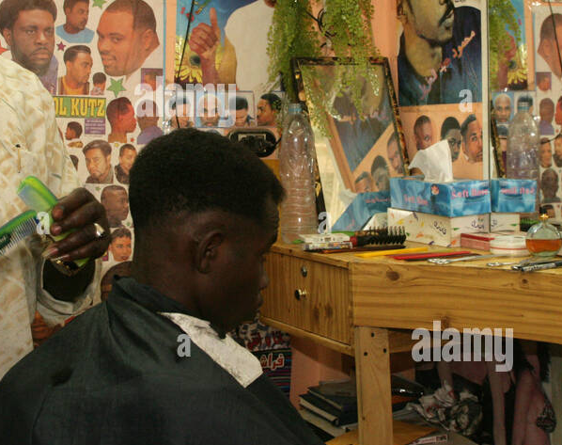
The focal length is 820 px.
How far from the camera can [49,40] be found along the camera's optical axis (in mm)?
2364

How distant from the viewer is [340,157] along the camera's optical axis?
2.59 meters

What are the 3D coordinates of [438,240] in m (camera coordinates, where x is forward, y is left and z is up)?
(2.27, -0.41, -0.04)

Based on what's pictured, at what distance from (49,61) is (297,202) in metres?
0.86

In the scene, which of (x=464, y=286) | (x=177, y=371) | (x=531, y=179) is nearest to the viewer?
(x=177, y=371)

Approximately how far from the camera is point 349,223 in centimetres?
254

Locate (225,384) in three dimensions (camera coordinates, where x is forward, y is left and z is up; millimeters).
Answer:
(1193, 82, -228)

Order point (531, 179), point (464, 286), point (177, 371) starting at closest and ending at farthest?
point (177, 371), point (464, 286), point (531, 179)

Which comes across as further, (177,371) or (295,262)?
(295,262)

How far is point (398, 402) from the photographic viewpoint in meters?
2.68

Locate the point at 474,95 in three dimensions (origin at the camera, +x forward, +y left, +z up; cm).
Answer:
(250, -57, 38)

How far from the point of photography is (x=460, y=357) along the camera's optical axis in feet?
7.26

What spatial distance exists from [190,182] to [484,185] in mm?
1160

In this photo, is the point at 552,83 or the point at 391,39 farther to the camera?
the point at 391,39

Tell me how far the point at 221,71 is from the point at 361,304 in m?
0.96

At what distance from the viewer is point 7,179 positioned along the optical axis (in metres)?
1.45

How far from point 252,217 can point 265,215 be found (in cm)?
3

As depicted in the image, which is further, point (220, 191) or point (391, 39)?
point (391, 39)

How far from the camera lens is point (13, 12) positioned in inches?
90.8

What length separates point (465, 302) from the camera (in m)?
1.94

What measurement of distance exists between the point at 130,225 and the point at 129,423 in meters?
1.46

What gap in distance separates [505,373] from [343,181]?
28.6 inches

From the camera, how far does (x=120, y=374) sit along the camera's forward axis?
1.19 metres
